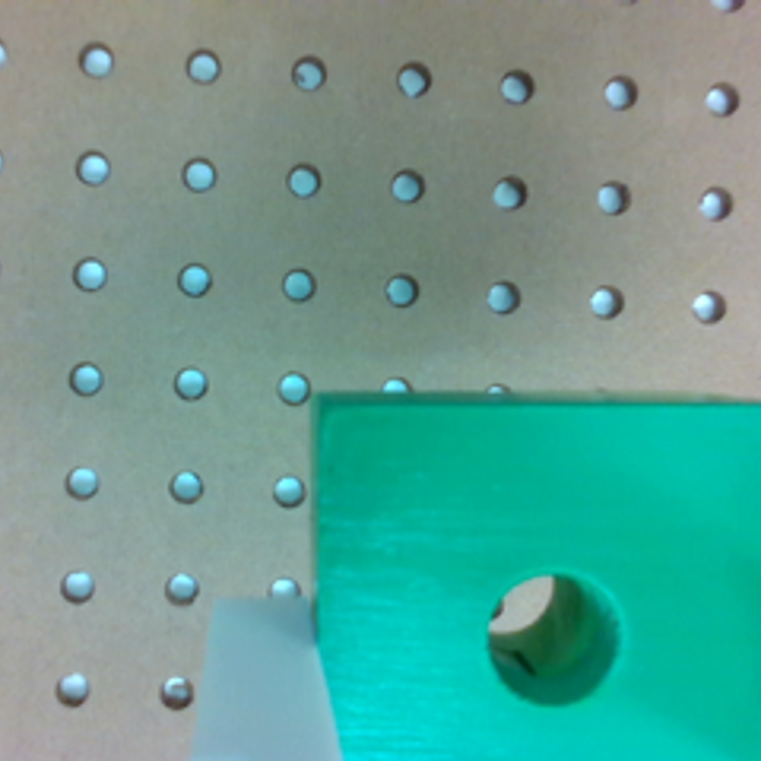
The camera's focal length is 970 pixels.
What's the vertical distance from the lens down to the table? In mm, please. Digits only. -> 238
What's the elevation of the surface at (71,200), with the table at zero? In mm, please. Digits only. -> 0
